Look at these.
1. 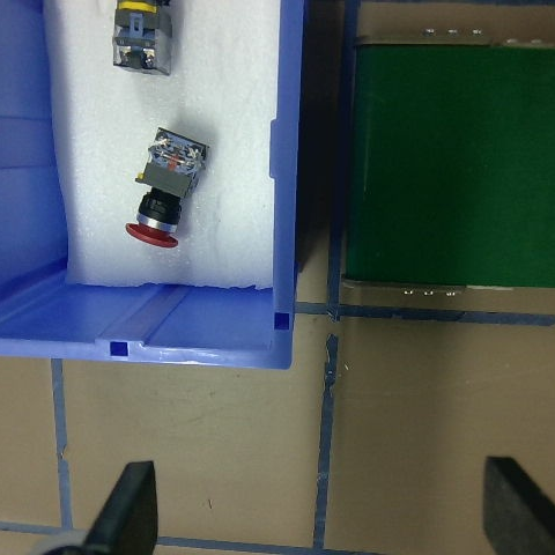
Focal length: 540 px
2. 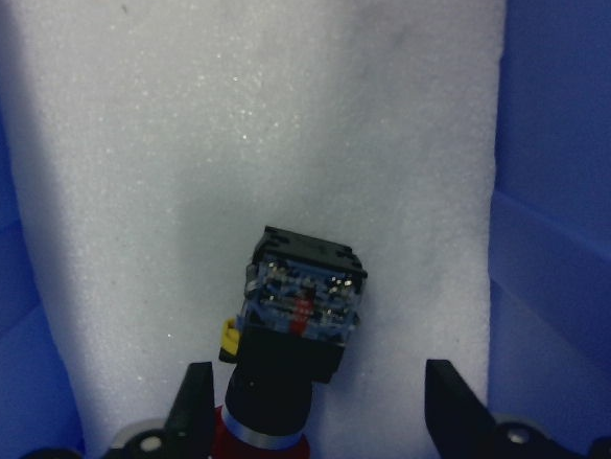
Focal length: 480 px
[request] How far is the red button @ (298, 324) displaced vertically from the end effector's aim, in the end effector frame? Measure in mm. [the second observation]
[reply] Estimate: 22 mm up.
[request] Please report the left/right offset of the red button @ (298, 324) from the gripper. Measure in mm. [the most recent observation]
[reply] It's 7 mm to the left.
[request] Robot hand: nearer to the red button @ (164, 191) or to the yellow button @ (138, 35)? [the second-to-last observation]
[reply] The red button.
